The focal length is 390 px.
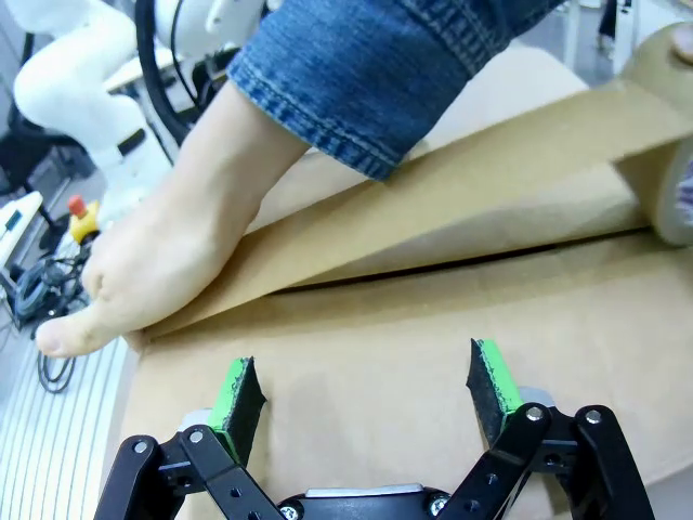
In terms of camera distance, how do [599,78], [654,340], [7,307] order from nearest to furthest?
[654,340] < [7,307] < [599,78]

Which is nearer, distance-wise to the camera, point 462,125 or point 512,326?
point 512,326

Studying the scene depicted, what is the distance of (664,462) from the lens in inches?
4.21

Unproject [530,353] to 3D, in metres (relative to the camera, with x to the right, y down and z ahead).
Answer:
(0.072, 0.033, 0.143)

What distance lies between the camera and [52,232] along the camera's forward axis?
7.391ft

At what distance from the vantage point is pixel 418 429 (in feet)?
0.441

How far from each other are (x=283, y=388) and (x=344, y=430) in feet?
0.109

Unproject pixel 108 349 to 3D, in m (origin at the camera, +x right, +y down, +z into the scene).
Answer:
(-0.353, 0.118, 0.505)

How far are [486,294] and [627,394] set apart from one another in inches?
2.98

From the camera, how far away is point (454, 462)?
12.3 centimetres

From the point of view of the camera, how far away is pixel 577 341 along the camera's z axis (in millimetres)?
139

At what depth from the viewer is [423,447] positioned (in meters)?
0.129

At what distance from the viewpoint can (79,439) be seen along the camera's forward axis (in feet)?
1.363

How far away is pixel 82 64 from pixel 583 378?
2.047 feet

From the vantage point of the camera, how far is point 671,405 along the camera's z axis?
0.108 meters

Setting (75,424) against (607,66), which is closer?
(75,424)

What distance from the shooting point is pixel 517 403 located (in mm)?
101

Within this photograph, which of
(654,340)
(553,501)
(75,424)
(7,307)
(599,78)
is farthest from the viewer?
(599,78)

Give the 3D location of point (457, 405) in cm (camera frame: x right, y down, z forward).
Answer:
(4.1, 5.1, 13.7)

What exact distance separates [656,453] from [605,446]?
59mm

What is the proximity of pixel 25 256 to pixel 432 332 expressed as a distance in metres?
3.070

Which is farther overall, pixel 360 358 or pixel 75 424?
pixel 75 424

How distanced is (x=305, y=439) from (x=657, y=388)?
0.141 metres
